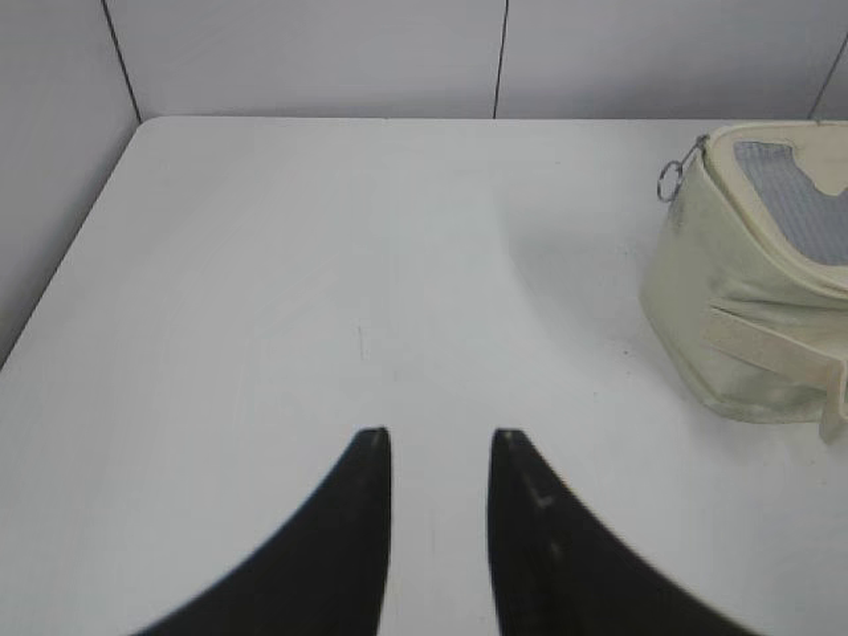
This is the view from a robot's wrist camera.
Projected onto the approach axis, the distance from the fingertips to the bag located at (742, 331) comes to 257 mm.
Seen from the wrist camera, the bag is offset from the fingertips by 184 mm to the right.
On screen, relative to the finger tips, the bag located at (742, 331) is higher.
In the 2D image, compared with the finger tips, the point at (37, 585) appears lower.
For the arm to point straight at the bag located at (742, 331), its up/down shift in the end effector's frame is 83 mm down.
